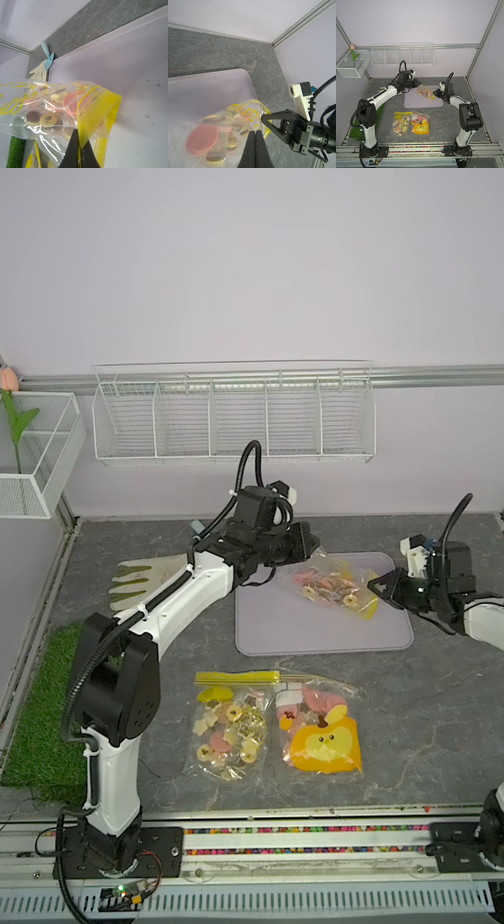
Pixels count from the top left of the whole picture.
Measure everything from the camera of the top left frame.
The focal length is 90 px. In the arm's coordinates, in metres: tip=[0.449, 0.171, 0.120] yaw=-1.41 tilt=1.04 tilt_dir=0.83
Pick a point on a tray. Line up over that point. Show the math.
Tray: at (146, 58)
Spot straight below the gripper: (121, 125)
Error right in the picture ~ 0.053 m
Error up in the picture ~ 0.099 m
Picture right, in the arm's axes = (cos(yaw), sin(yaw)) = (cos(-1.41), sin(-1.41)) = (0.160, -0.987)
Picture up, in the arm's axes = (-sin(yaw), cos(yaw)) = (0.987, 0.160)
Move = error right * picture right + error up * picture up = 0.053 * (0.160, -0.987) + 0.099 * (0.987, 0.160) = (0.106, -0.036) m
Goal = tip + move = (0.449, 0.171) + (0.106, -0.036) = (0.555, 0.135) m
Length of the move = sqrt(0.106**2 + (-0.036)**2) = 0.112 m
Lined up already (within 0.02 m)? 0.112 >= 0.02, so no
